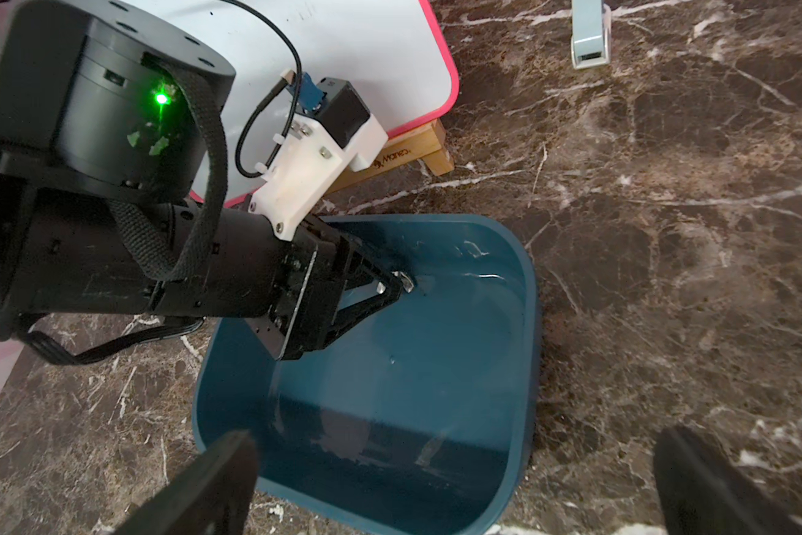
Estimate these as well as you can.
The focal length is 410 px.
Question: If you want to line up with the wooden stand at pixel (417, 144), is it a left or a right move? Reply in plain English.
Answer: I'm going with left.

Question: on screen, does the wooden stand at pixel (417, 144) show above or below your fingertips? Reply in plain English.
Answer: The wooden stand at pixel (417, 144) appears above the fingertips in the photo.

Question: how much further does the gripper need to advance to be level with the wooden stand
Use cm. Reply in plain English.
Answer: It's 24.4 centimeters.

